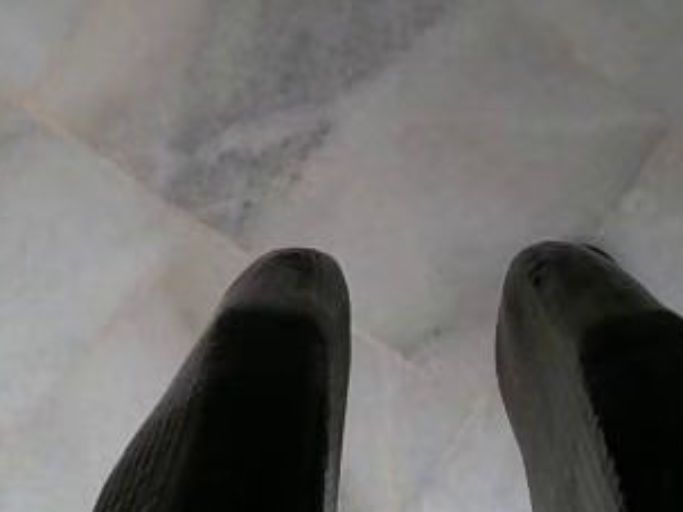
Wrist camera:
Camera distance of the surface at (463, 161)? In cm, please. Looks like 65.0 cm.
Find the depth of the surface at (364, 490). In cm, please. About 66.3 cm.
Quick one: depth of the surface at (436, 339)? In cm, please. It's about 65.3 cm away.
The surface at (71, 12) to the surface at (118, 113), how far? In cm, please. Close to 9.1 cm.
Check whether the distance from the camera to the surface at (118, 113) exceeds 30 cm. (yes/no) yes
